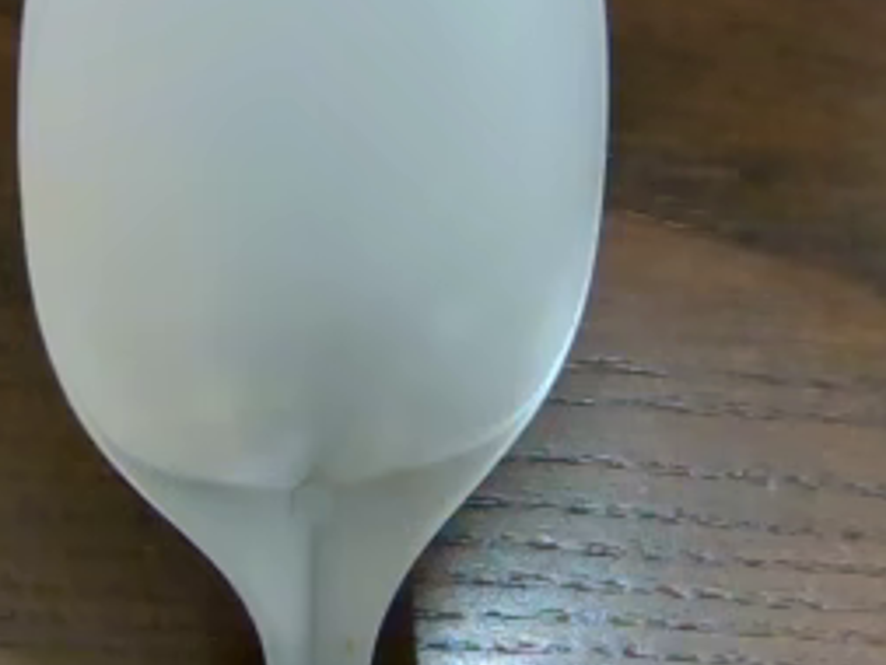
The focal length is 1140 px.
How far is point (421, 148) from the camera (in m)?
0.07
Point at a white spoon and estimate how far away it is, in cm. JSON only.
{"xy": [316, 64], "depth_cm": 6.8}
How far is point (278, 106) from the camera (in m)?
0.07
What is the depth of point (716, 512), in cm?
8.7
